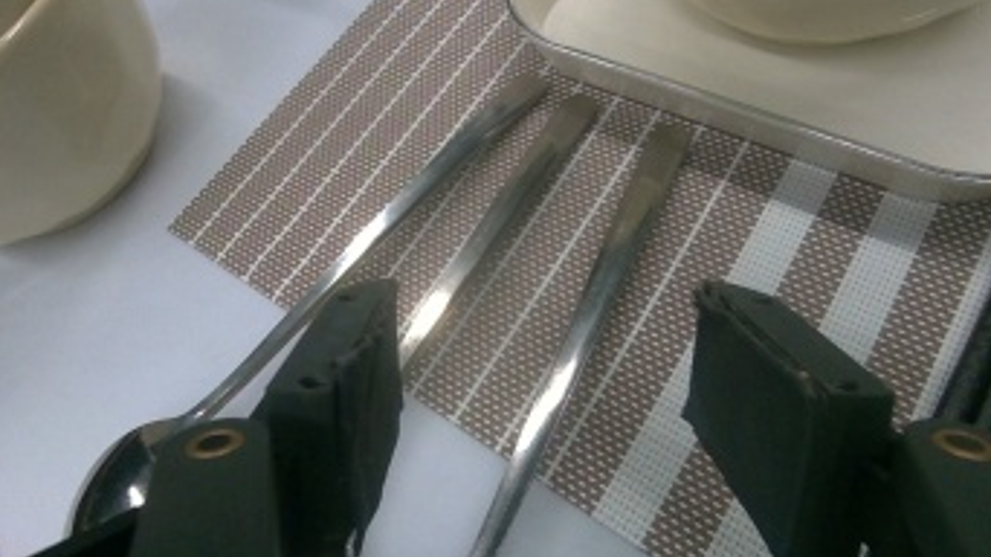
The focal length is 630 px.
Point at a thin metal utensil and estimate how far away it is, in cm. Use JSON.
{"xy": [117, 488], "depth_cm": 14.3}
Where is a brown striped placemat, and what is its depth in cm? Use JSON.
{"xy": [879, 259], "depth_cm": 14.4}
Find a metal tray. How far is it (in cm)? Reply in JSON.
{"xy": [951, 108], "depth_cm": 15.6}
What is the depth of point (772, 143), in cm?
16.0
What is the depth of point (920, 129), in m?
0.15
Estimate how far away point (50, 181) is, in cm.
17.5
